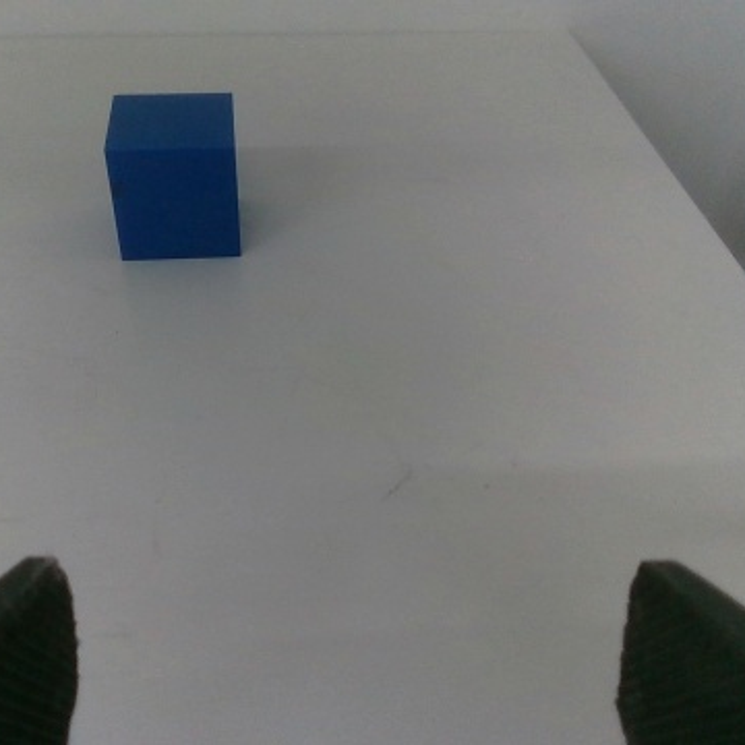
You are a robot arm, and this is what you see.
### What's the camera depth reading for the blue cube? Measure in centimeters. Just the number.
37.1

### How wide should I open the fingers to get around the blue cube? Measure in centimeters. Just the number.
5.1

